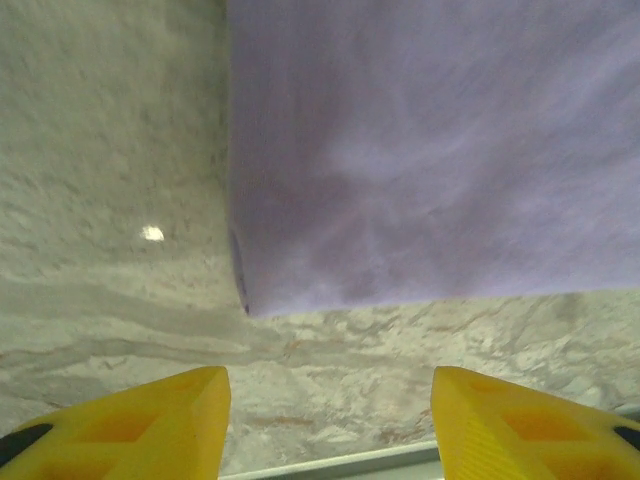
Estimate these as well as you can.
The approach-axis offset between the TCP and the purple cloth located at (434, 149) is 4.9 cm.
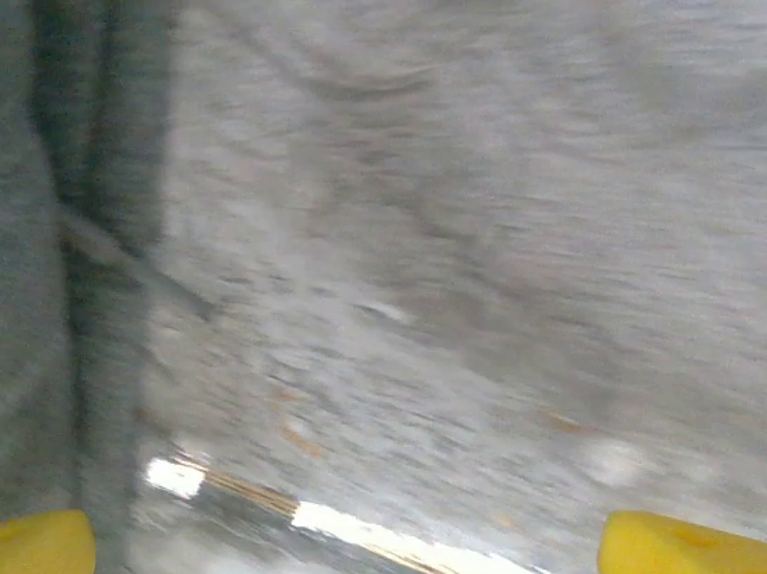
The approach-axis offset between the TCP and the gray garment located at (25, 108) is 1.6 cm.
